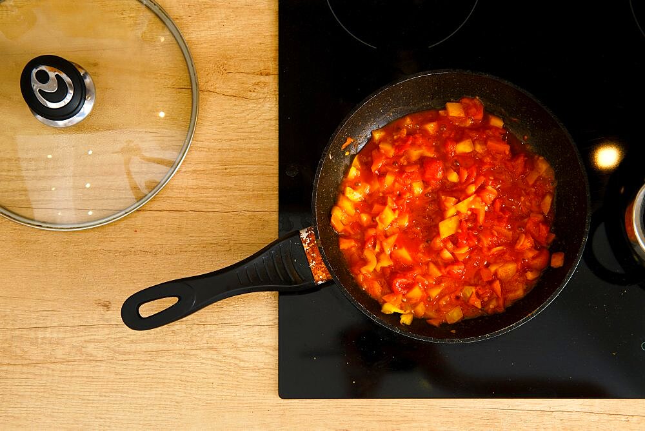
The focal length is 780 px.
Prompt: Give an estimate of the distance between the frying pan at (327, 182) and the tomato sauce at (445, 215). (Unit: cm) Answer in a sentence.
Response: The tomato sauce at (445, 215) lies at a distance from the frying pan at (327, 182) of about 11.6 cm.

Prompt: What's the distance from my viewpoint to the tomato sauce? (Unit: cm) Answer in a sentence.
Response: Looking through the camera, the tomato sauce is about 72.6 cm away.

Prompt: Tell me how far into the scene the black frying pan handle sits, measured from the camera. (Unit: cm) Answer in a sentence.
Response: The distance from the camera to the black frying pan handle is 69.9 cm.

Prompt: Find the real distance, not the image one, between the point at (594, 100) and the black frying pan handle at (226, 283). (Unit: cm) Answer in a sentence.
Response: The estimated distance from the black frying pan handle at (226, 283) to the point at (594, 100) is 40.1 cm.

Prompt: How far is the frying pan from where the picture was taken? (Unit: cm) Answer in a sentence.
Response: The distance from the camera to the frying pan is 75.1 cm.

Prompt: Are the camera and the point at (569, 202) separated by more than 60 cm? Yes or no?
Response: yes

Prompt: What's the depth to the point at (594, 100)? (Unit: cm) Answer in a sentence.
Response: The point at (594, 100) has a depth from the camera of 76.7 cm.

